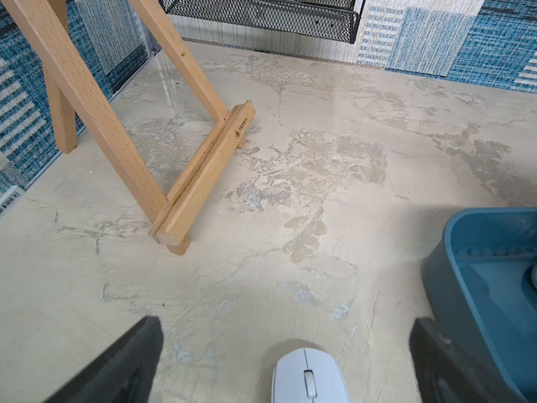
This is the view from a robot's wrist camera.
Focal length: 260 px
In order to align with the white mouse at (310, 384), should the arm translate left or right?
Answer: Right
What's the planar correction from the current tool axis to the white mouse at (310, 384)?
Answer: Right 0.015 meters; down 0.116 meters
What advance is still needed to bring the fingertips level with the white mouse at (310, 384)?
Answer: 0.042 meters
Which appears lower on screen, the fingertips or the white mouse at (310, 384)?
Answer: The white mouse at (310, 384)
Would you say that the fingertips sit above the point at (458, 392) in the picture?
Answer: Yes
